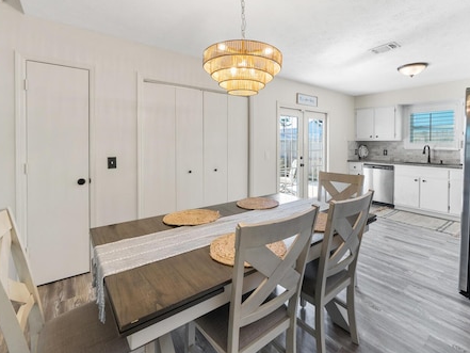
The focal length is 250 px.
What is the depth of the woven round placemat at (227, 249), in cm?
127.1
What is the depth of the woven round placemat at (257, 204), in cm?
218.3
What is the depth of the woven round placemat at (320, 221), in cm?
170.2
